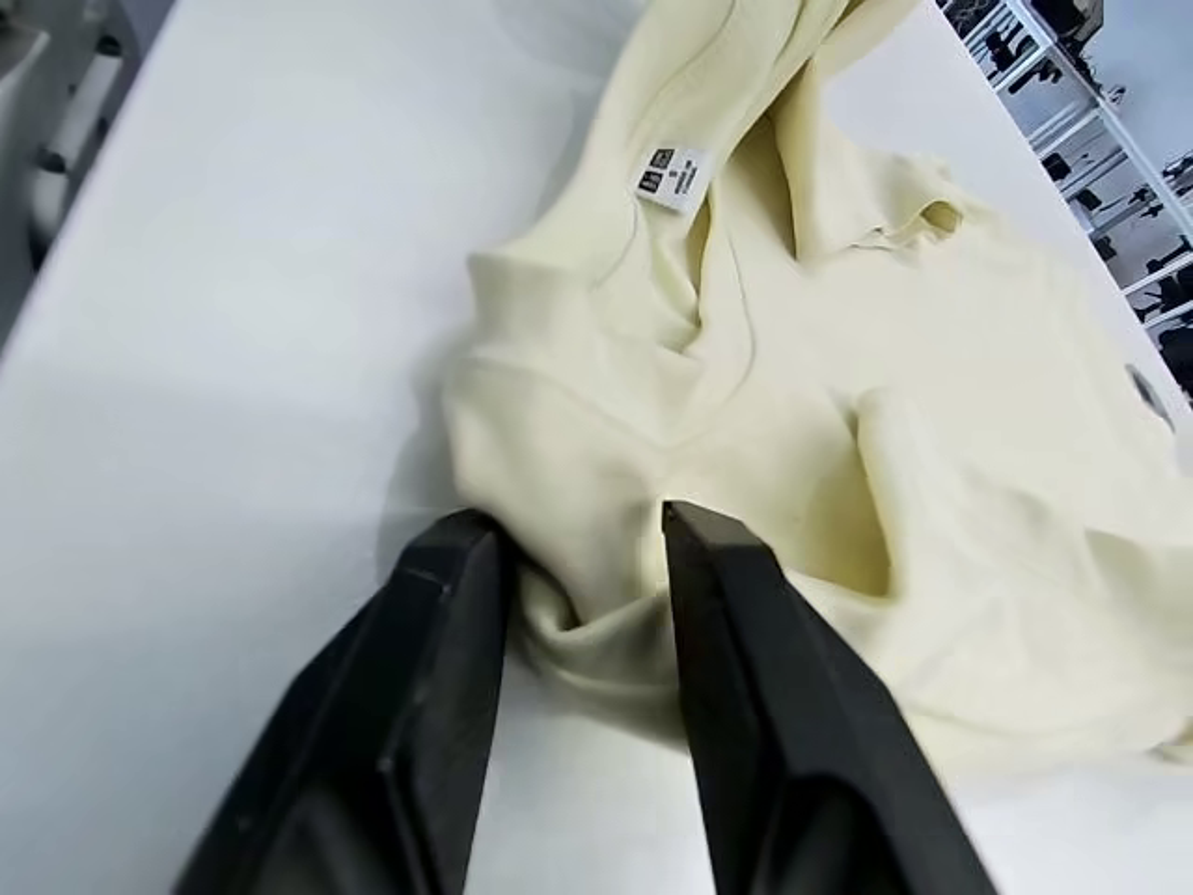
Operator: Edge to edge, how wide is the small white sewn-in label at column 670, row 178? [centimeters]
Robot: Maybe 1.8 centimeters.
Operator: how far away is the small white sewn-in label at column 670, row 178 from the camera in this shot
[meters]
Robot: Roughly 0.154 meters from the viewpoint.
